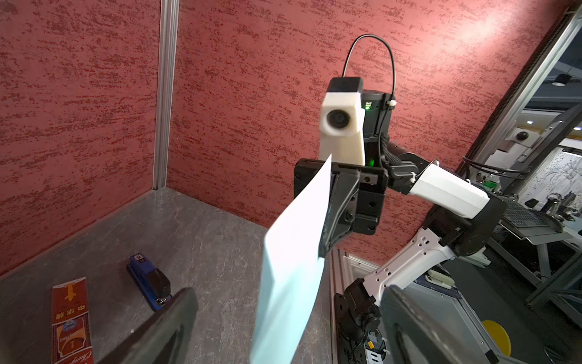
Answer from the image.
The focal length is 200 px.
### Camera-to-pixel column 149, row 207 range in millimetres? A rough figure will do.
710

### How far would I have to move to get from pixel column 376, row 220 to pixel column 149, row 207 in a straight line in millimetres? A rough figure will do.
756

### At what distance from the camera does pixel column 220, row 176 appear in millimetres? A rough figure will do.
802

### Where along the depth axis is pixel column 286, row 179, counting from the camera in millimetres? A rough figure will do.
769

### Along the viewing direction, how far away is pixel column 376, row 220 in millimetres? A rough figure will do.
226

